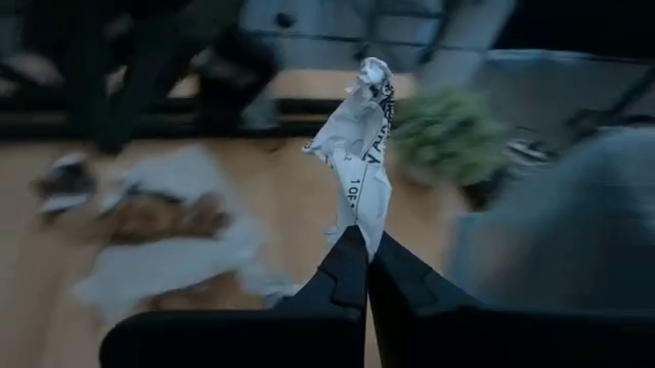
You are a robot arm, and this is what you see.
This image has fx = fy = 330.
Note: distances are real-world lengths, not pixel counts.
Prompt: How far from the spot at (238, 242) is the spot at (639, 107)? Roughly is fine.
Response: 113 in

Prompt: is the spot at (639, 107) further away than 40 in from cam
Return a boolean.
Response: true

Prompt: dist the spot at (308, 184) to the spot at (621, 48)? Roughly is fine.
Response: 127 in

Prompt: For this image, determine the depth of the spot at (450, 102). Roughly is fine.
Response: 16 in

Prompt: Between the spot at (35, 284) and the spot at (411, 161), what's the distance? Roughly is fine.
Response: 17 in

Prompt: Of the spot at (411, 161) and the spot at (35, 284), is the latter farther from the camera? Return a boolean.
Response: false

